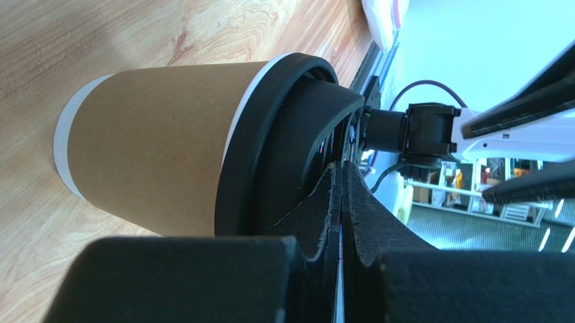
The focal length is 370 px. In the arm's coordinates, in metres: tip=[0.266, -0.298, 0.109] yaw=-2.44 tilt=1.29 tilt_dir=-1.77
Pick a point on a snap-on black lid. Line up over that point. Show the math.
Snap-on black lid: at (260, 142)
Going straight down, the gripper lands at: (138, 141)
Error right in the image ~ -0.042 m, ignoring height (the point only appears right of the landing spot because of the viewpoint)
Error up in the image ~ 0.023 m
Image right, in the arm's axes = (cos(yaw), sin(yaw)) = (cos(-2.44), sin(-2.44)) = (-0.764, -0.645)
Image up, in the arm's axes = (-sin(yaw), cos(yaw)) = (0.645, -0.764)
Move = error right * image right + error up * image up = -0.042 * (-0.764, -0.645) + 0.023 * (0.645, -0.764) = (0.047, 0.010) m
New position = tip + move = (0.266, -0.298) + (0.047, 0.010) = (0.313, -0.288) m
Distance to move = sqrt(0.047**2 + 0.010**2) = 0.048 m
Already lined up (within 0.02 m)? 0.048 >= 0.02, so no
